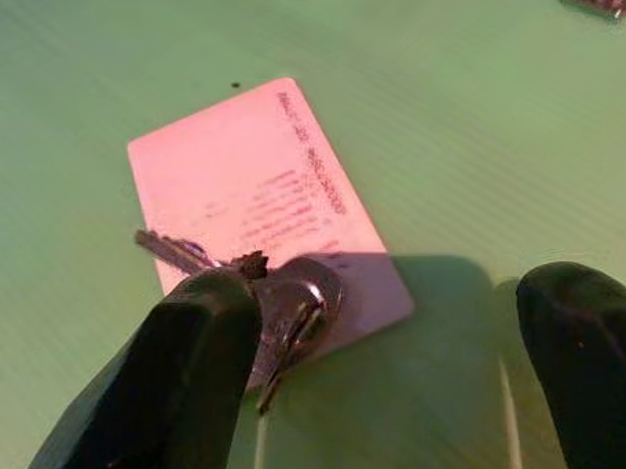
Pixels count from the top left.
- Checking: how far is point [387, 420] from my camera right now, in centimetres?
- 11.2 centimetres.
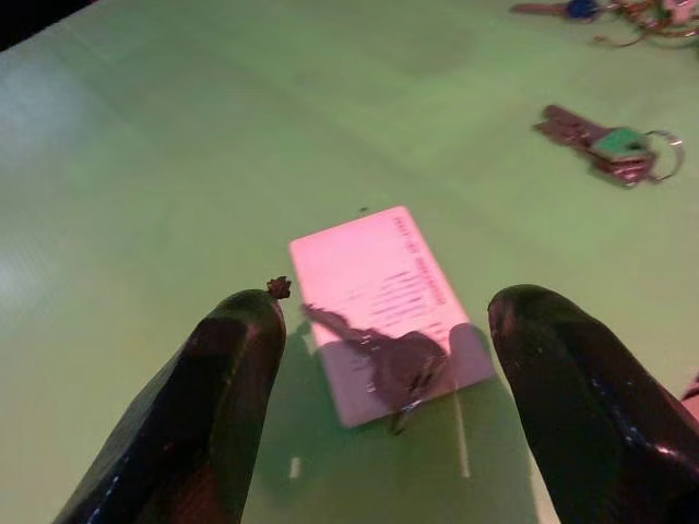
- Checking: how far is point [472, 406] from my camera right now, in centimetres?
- 13.7 centimetres.
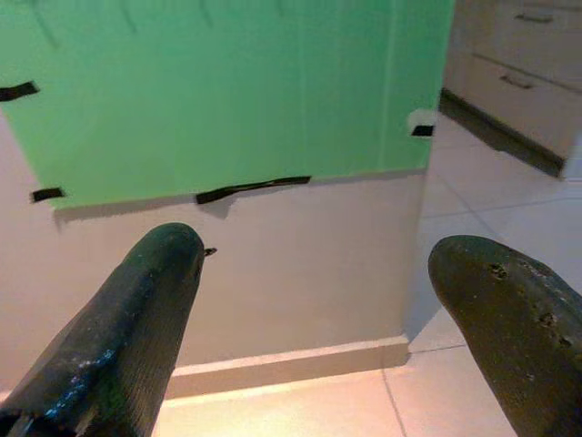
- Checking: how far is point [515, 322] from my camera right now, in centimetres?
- 7.1 centimetres.
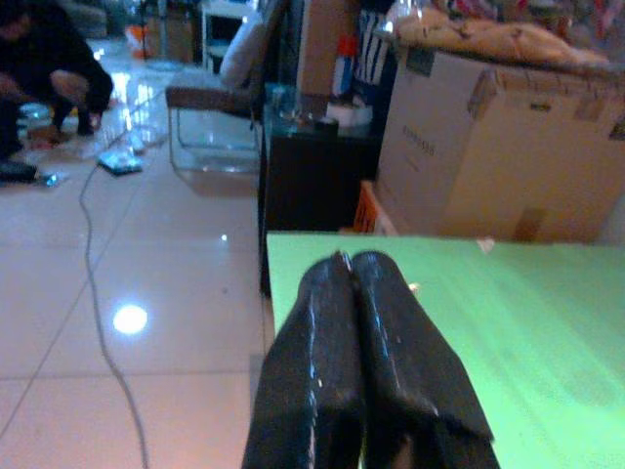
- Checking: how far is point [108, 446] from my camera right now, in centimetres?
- 81.2 centimetres.
